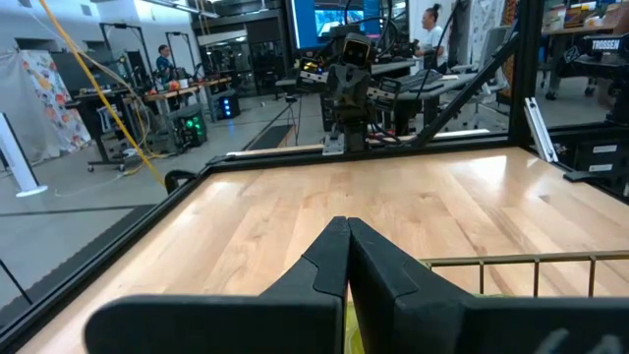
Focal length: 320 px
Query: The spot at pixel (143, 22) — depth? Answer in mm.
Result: About 4773 mm
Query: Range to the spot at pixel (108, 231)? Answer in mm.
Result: About 2464 mm
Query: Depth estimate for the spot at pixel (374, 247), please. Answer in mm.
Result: About 81 mm
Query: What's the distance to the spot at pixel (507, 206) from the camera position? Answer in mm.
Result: About 468 mm
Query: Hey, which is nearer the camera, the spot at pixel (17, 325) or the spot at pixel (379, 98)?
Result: The spot at pixel (17, 325)
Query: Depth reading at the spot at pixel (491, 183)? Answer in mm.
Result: About 550 mm
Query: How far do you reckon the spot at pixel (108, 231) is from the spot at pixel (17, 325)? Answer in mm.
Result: About 2514 mm
